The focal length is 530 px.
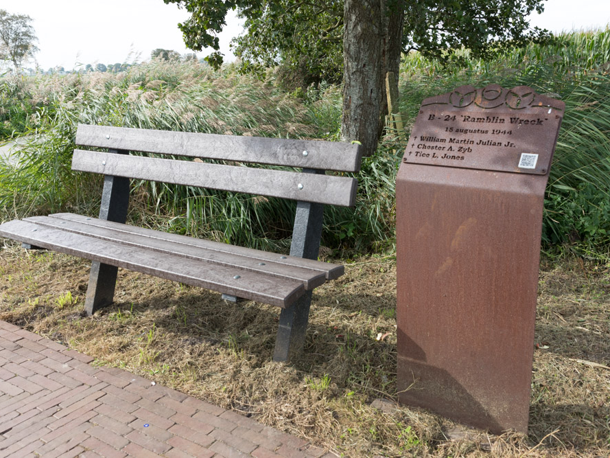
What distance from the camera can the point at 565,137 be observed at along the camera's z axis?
4550 mm

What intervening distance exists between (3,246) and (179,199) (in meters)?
1.63

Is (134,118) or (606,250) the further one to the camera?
(134,118)

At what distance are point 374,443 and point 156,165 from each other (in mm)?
2157

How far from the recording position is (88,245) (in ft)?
9.65

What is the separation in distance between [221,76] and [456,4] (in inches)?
116

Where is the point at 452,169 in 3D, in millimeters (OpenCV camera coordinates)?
(595, -238, 2125)

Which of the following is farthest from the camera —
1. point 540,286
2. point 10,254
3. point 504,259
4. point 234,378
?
point 10,254

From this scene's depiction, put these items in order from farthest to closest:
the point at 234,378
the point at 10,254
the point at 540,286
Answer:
the point at 10,254
the point at 540,286
the point at 234,378

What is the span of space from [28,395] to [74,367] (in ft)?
0.91

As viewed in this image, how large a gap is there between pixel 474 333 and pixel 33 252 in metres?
3.77

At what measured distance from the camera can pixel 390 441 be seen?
2.14 meters

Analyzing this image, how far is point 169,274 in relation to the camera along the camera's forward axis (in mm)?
2535

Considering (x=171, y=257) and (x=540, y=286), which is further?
(x=540, y=286)

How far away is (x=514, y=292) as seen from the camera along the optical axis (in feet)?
6.66

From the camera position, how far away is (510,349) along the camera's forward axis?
2.10 m

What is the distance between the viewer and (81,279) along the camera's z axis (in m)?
3.91

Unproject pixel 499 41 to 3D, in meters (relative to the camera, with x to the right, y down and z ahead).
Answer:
(2.60, -2.51, 7.07)

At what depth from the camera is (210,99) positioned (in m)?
4.86

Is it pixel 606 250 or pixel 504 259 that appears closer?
pixel 504 259

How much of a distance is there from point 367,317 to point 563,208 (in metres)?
2.02

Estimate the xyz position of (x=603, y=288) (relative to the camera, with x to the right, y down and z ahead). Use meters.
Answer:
(2.11, 0.42, 3.73)

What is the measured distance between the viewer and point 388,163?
482cm
